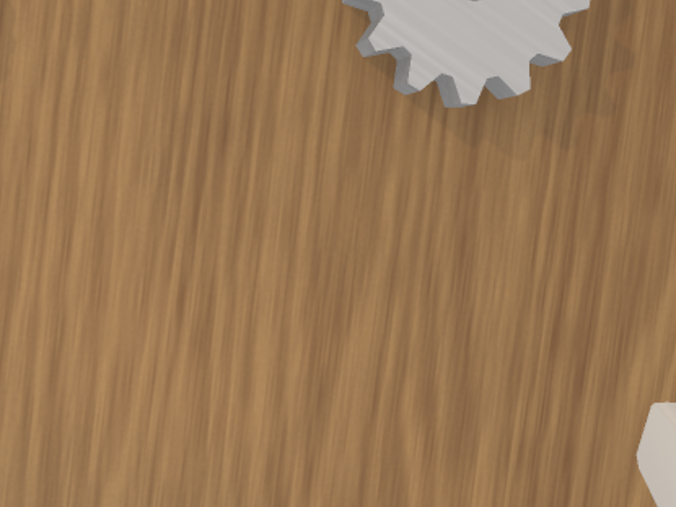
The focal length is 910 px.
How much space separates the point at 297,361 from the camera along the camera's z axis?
167 millimetres

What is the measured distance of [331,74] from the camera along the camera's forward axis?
16.5 centimetres

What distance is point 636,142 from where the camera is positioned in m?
0.182

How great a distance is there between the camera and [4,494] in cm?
15.5

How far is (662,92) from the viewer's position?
0.183 meters

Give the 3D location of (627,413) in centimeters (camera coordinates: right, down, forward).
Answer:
(5.4, 3.0, 18.6)

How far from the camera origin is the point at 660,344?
187mm

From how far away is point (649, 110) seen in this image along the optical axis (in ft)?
0.598

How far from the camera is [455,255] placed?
0.571 ft

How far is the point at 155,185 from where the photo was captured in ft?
0.519
